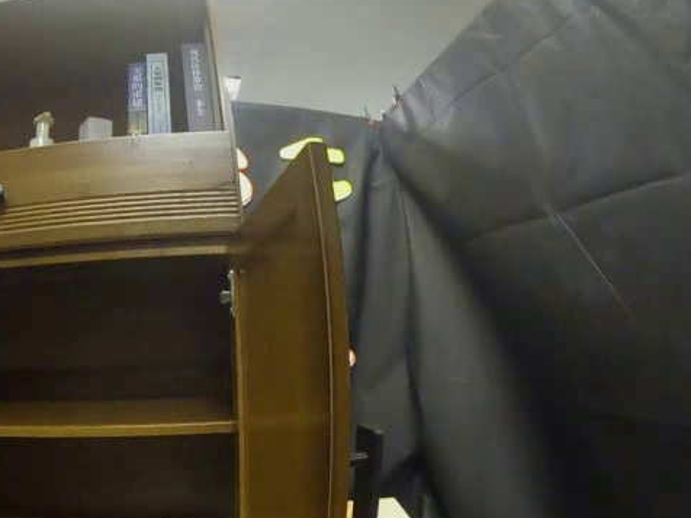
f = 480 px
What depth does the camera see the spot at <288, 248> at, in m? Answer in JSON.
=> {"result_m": 0.306}
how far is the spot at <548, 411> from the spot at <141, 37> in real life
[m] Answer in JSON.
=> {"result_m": 1.130}
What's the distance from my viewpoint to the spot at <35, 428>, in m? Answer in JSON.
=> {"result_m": 0.392}
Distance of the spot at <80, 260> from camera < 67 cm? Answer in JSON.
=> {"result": true}
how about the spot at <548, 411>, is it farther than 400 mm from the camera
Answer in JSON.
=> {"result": true}
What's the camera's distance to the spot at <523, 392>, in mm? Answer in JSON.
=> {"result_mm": 929}
